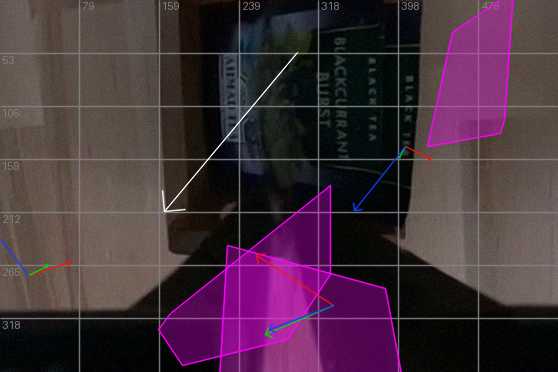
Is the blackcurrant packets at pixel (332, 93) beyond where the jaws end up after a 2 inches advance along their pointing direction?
No.

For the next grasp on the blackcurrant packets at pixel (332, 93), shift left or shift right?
right

